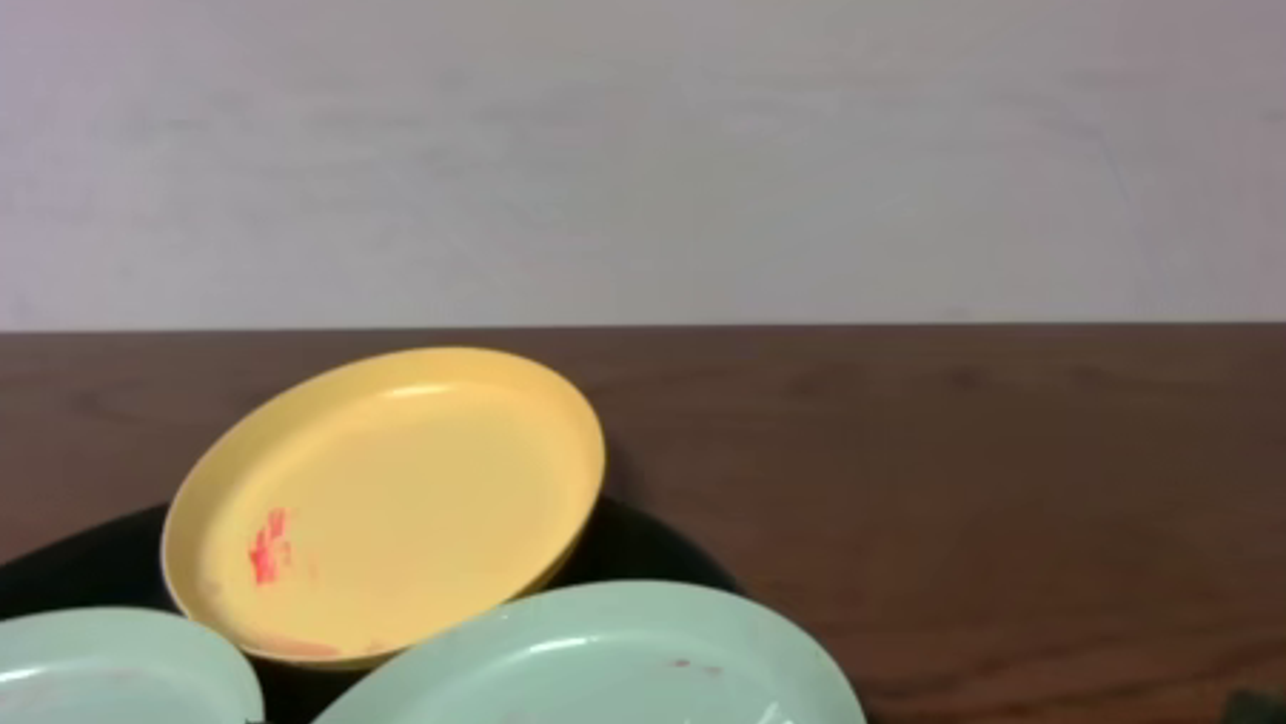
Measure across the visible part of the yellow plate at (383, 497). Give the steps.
Actual size ~ 18.0 cm
Edge pixels: (173, 600), (589, 406)
Apparent size = sqrt((589 - 173)**2 + (600 - 406)**2) = 459 px
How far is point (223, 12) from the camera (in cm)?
52.9
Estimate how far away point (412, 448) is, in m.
0.429
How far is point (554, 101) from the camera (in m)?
0.546
